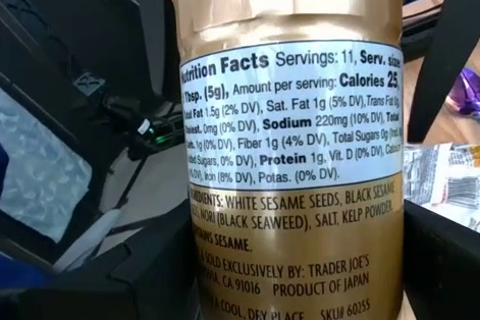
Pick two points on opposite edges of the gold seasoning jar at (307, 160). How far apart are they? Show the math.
True size ≈ 5.4 cm
Endpoints: (187, 163), (402, 159)
Size in the image = √((402 - 187)² + (163 - 159)²) = 215 px
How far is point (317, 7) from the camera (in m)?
0.067
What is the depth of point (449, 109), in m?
0.364
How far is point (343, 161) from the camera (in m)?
0.071
